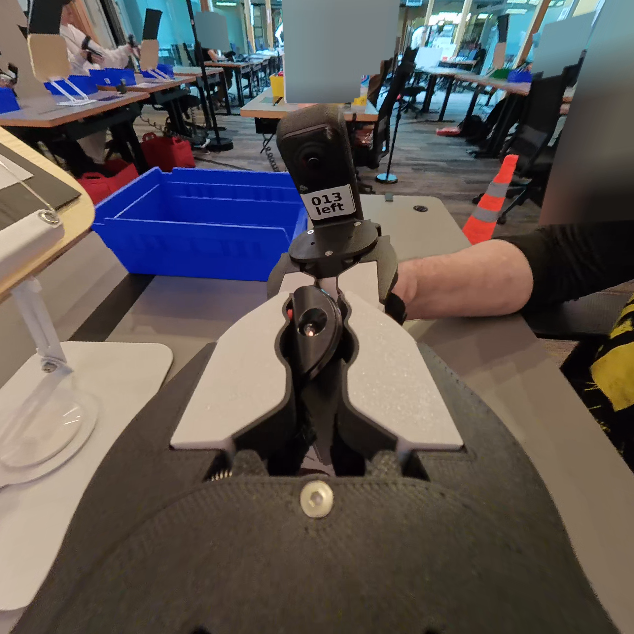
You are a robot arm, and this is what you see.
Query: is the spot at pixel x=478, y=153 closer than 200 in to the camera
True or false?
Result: true
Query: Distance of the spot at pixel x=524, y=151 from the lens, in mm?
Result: Looks like 2058 mm.
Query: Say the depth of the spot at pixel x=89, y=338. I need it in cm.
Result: The depth is 34.6 cm.
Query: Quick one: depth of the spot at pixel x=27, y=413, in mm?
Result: Estimated at 265 mm.
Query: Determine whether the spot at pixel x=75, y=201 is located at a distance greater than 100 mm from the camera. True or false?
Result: true
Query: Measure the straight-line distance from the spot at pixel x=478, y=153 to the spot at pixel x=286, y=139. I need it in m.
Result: Somewhere around 4.556 m.
